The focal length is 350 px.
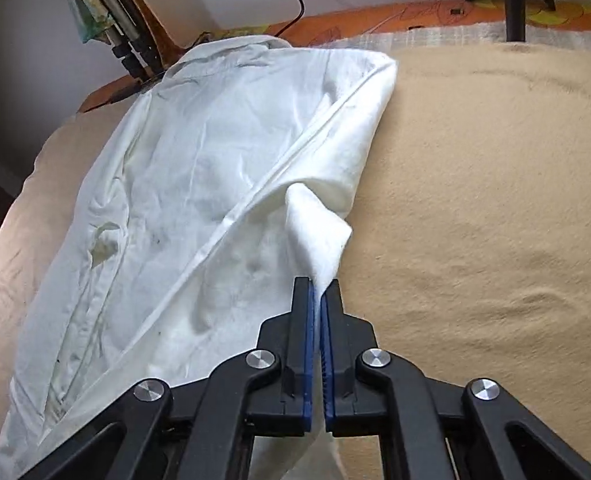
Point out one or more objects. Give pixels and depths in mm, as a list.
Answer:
- bed [566,209]: 157 mm
- white shirt [193,181]: 280 mm

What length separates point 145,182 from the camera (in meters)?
0.307

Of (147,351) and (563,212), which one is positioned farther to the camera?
(147,351)

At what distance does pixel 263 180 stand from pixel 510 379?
0.655ft

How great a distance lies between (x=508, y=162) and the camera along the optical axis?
18.5 centimetres

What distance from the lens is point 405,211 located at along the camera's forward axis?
20.2 centimetres

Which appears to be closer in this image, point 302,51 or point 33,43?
point 302,51

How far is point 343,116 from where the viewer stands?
219 millimetres

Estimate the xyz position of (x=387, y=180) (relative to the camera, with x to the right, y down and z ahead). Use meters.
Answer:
(0.058, -0.037, 0.216)

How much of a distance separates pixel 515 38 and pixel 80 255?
1.415 feet

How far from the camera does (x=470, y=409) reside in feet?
0.206

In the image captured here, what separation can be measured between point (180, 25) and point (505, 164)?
0.455 metres

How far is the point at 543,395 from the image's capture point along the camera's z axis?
127mm

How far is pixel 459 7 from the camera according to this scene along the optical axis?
0.280 metres

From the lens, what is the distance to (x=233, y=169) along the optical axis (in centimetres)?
26.8

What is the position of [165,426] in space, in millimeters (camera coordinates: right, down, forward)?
(-27, 40, 64)

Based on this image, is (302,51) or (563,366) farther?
(302,51)

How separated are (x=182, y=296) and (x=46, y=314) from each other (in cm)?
19.2
